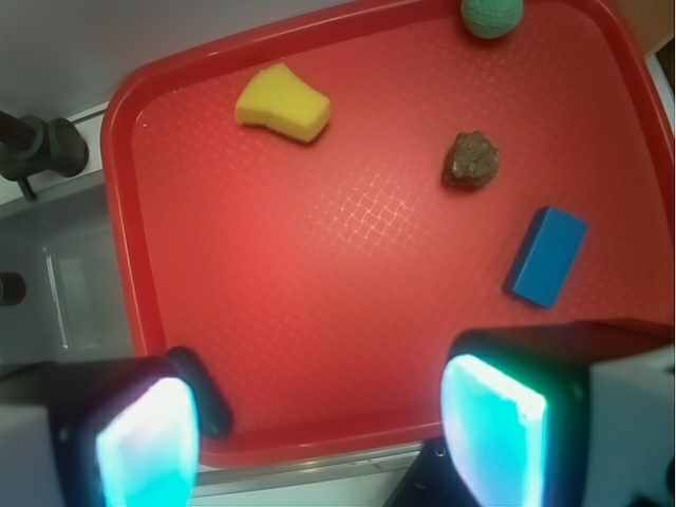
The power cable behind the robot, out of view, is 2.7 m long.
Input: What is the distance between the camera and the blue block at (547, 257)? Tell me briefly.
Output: About 21.8 cm from the camera.
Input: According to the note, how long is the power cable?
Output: 2.7 m long
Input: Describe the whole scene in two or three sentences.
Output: A red tray seen from above holds a few small, scattered objects: a yellow sponge-like piece, a brown rock-like lump, a blue rectangular block, a green ball and a dark elongated item. Two gripper fingers with glowing cyan-white pads reach in from the bottom of the view. To the left of the tray is a grey bin-like container with dark fittings near it.
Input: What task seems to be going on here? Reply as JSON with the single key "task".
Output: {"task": "picking up or sorting small objects on a tray with a gripper"}
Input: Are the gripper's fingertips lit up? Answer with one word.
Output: Yes
